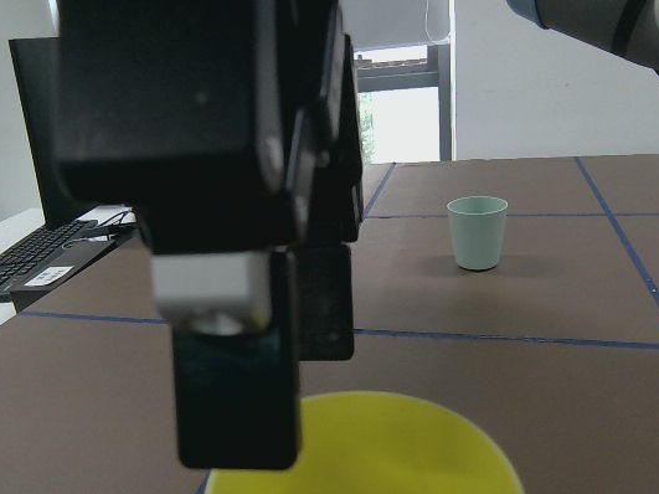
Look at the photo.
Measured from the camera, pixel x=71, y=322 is 0.73m away.
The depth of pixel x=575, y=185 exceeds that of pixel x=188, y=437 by 0.96m.
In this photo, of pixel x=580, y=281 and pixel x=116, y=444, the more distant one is pixel x=580, y=281.
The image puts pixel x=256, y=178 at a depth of 0.09m.
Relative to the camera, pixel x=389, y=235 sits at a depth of 0.92m.
